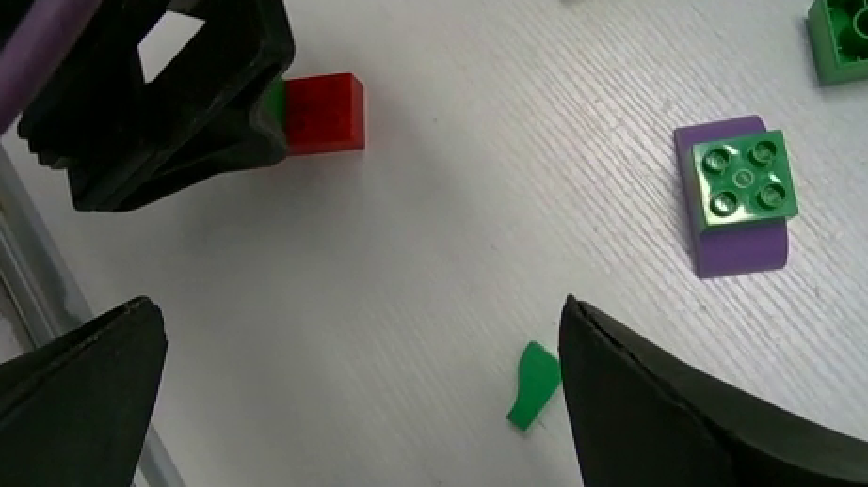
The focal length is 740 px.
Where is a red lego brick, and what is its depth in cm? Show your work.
Location: (326, 119)
Endpoints: (285, 117), (364, 111)
Span in the image = √((364 - 285)² + (117 - 111)²) = 79 px
Real span ≈ 3.6 cm
Distance from the camera = focal length · real span / span in the image = 740 · 3.6 / 79 = 33.7 cm
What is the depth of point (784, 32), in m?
0.30
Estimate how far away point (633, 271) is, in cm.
30.6
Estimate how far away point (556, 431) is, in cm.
30.6
